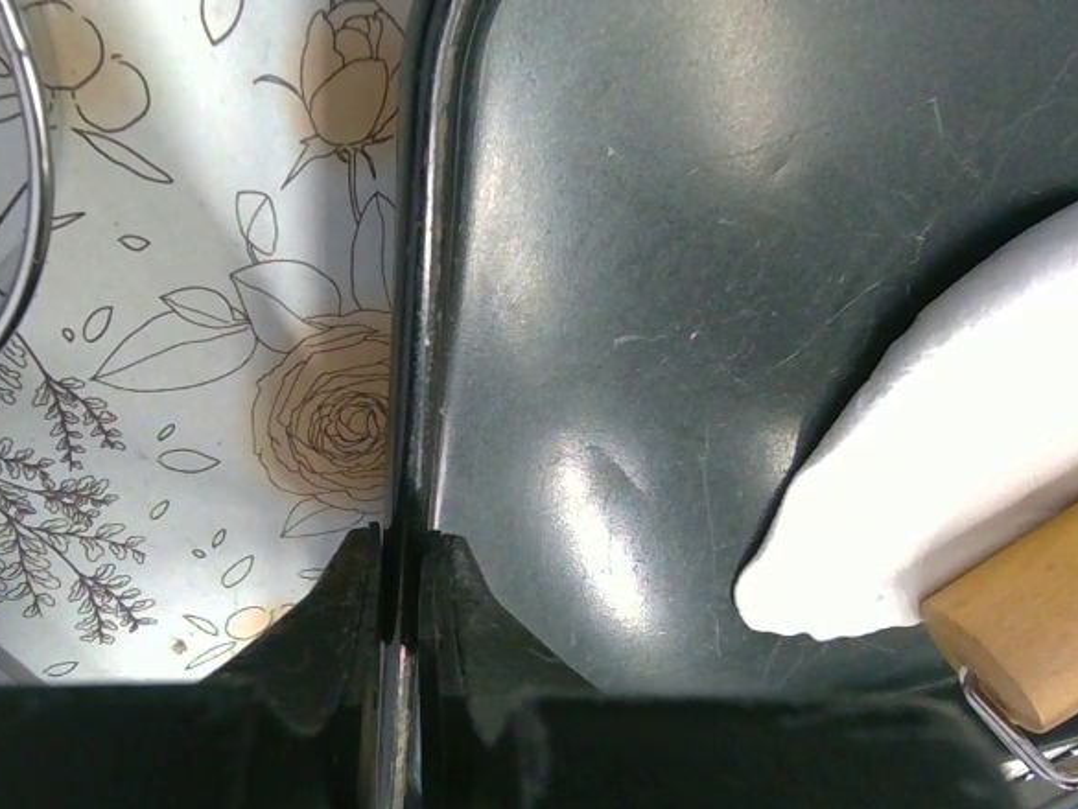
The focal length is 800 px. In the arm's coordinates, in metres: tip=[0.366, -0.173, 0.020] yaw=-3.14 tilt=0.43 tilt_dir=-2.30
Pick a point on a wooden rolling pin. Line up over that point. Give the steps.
Wooden rolling pin: at (1071, 612)
Where the gripper would land: (396, 519)
Gap right in the image ≈ 0.162 m
Gap up in the image ≈ -0.039 m
Image right, in the arm's axes = (cos(yaw), sin(yaw)) = (cos(-3.14), sin(-3.14)) = (-1.000, -0.002)
Image up, in the arm's axes = (-sin(yaw), cos(yaw)) = (0.002, -1.000)
Move = gap right × image right + gap up × image up = 0.162 × (-1.000, -0.002) + (-0.039) × (0.002, -1.000) = (-0.162, 0.039) m
New position = tip + move = (0.366, -0.173) + (-0.162, 0.039) = (0.204, -0.134) m
Length of the move = √((-0.162)² + 0.039²) = 0.167 m
Lined up before moving (within 0.02 m)? 0.167 ≥ 0.02, so no
